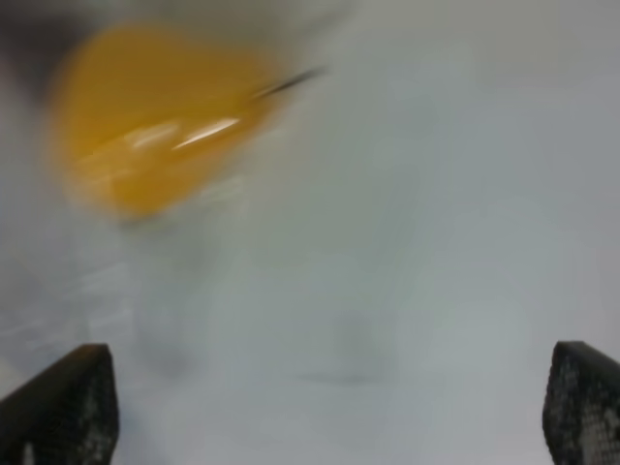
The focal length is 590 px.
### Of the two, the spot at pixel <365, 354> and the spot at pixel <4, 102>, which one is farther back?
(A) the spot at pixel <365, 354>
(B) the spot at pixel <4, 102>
B

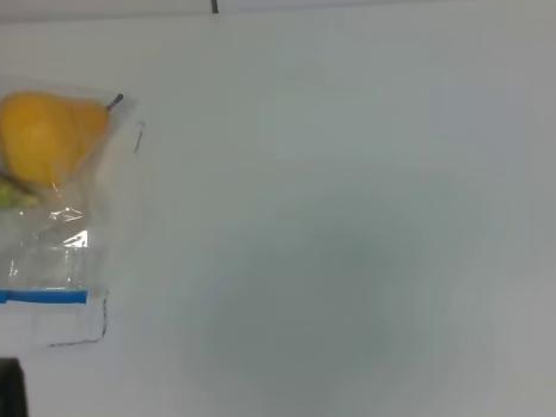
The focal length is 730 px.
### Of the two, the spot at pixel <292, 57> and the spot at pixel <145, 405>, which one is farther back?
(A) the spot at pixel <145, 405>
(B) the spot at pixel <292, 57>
B

